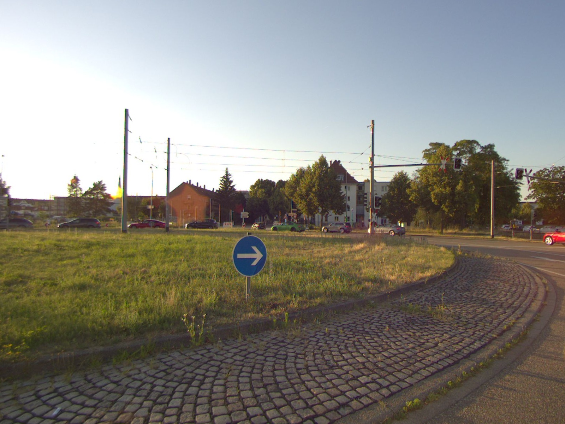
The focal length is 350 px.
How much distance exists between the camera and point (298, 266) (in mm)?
8157

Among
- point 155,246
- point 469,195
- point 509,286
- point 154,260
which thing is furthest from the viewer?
point 469,195

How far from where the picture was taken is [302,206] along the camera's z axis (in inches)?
2431

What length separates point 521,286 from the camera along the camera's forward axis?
7.34 m

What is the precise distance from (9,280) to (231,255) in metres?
4.12

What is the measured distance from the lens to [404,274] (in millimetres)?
7659

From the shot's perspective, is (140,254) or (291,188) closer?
(140,254)

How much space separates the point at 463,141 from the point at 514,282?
49.3 metres

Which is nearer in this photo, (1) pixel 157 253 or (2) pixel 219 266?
(2) pixel 219 266

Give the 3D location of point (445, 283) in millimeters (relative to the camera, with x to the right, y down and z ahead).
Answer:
(3540, 1480, 7460)

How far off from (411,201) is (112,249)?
55134mm

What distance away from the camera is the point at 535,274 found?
9.38 metres

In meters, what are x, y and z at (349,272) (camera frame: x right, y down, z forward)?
(1.47, 1.29, 7.65)

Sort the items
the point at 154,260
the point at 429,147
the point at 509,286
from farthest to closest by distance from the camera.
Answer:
the point at 429,147 → the point at 154,260 → the point at 509,286

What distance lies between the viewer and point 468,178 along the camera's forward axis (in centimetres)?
4449

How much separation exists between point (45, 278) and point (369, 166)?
23120mm

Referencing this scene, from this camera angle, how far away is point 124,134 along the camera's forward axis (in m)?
24.7

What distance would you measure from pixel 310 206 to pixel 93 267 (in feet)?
179

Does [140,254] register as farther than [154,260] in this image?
Yes

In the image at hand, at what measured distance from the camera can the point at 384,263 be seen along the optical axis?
920 cm

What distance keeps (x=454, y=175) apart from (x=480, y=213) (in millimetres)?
20706

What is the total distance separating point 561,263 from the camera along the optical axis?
12.4 metres

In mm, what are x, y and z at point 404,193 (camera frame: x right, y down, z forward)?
(20725, -3063, 58612)
